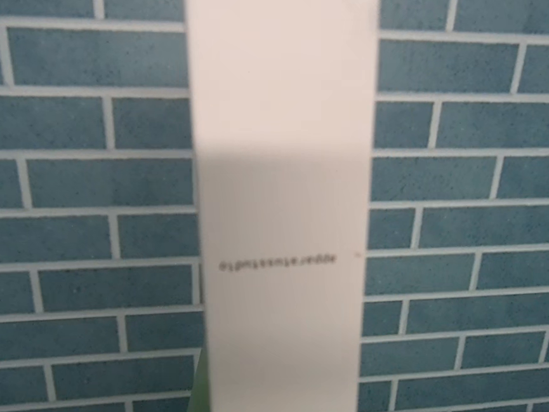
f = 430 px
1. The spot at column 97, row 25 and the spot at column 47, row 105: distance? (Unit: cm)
6.2 centimetres
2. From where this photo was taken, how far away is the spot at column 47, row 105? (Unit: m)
0.296 metres
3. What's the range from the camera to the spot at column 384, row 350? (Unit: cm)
40.5 centimetres
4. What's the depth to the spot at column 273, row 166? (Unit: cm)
6.1 centimetres
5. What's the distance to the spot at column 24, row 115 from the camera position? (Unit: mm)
296 millimetres
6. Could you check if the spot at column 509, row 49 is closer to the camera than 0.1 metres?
Nope
